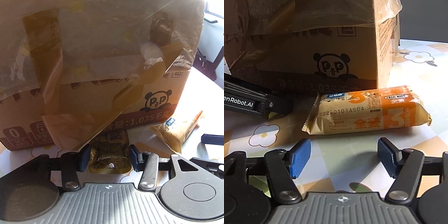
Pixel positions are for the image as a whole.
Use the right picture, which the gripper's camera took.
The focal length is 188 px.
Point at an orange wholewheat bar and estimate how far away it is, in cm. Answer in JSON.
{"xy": [369, 114], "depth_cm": 17.6}
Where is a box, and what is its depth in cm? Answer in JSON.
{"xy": [299, 30], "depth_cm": 19.3}
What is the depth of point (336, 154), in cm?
17.1
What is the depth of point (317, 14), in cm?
18.0
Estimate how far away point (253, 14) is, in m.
0.212
